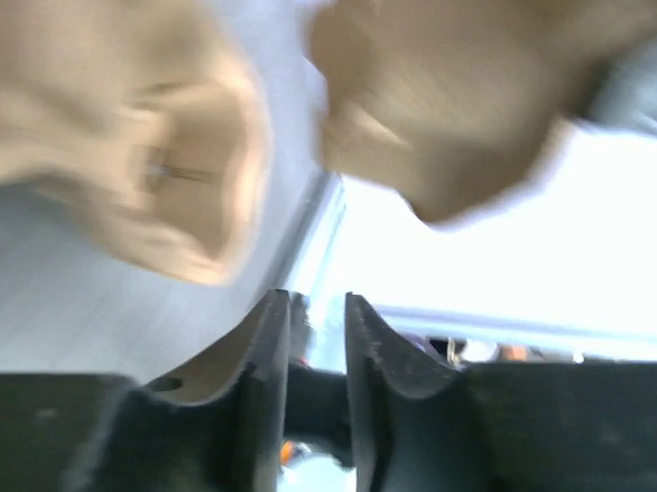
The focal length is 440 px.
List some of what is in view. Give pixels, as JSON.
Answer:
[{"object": "carrier", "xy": [157, 142]}]

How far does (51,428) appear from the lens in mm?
31

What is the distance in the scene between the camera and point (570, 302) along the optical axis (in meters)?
0.628

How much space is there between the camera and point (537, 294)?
0.637m

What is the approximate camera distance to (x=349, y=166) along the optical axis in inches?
5.22

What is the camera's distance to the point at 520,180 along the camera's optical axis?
0.354 feet

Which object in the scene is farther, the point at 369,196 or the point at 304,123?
the point at 369,196

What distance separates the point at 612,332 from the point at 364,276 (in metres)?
0.371

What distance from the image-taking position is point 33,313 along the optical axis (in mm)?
162

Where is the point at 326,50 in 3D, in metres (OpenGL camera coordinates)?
(0.000, 0.049, -0.111)

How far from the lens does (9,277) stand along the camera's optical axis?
0.152 metres

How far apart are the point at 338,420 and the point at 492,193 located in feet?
0.895

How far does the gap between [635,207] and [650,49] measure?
517 mm

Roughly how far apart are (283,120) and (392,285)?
0.399 m

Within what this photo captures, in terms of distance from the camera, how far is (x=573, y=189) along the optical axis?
51.8 cm

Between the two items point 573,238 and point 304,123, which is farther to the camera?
point 573,238

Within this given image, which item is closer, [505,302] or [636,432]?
[636,432]

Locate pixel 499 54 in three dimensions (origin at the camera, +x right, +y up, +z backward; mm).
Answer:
(36, 40, -92)
